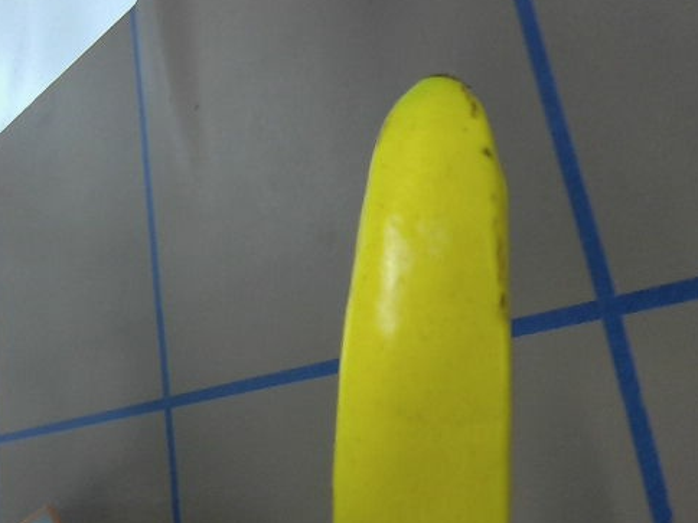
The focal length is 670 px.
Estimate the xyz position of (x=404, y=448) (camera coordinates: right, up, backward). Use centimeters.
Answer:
(0.9, -3.1, -10.9)

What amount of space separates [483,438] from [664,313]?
0.237 m

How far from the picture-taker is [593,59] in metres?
0.342

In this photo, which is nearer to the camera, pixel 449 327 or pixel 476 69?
pixel 449 327

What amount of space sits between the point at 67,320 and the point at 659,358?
611 mm

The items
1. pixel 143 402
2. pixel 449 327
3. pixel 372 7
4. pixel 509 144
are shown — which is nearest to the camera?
pixel 449 327

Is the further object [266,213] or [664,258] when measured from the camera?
[266,213]

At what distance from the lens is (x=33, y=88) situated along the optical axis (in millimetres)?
1083

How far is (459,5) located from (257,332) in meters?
0.273

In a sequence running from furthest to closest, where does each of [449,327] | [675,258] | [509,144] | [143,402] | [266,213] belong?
[143,402]
[266,213]
[509,144]
[675,258]
[449,327]

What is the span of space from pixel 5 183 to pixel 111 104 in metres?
0.278

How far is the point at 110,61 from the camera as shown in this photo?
0.696 m

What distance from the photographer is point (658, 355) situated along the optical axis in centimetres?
31.2

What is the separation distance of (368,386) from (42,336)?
29.16 inches

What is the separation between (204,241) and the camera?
56.3 cm

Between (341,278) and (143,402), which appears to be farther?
(143,402)

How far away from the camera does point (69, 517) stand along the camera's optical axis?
691 millimetres

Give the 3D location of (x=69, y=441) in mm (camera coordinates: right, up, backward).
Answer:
(-292, -188, -703)

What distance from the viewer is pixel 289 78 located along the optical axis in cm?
50.3

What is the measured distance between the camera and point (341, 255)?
0.456 meters

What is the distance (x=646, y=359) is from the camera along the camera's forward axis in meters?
0.315

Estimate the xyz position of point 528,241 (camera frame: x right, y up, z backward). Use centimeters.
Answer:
(9.8, 1.1, -36.0)

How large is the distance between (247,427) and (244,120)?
242 mm
